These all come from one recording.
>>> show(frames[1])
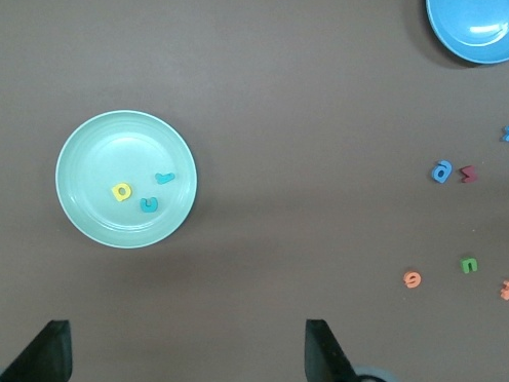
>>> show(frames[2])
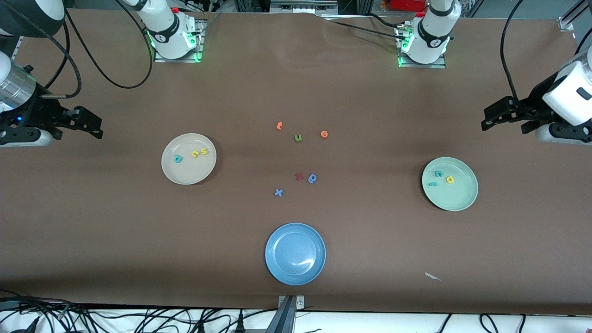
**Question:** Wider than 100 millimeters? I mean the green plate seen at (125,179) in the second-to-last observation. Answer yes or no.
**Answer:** Yes

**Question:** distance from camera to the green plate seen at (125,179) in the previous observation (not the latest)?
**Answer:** 584 millimeters

